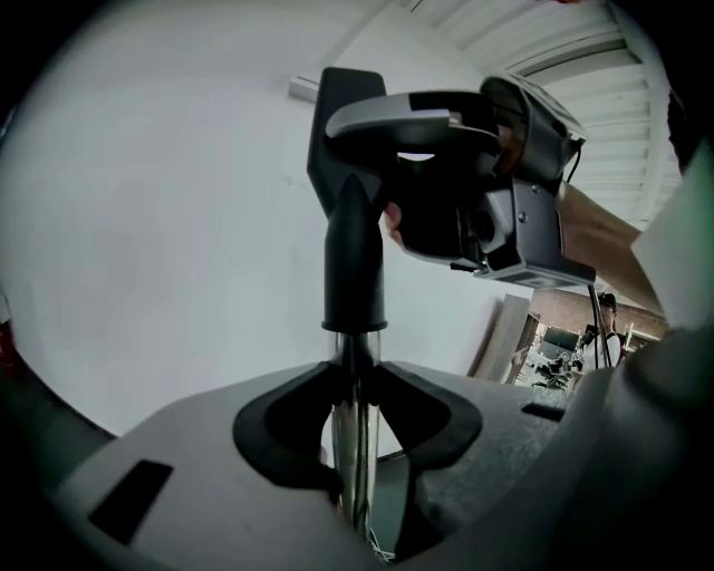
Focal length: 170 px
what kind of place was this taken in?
indoors, a workshop-like room with plain white walls
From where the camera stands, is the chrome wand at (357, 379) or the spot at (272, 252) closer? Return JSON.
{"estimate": "chrome wand at (357, 379)"}
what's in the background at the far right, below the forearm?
a person with dark hair
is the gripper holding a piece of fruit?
No, there's no fruit in the gripper.
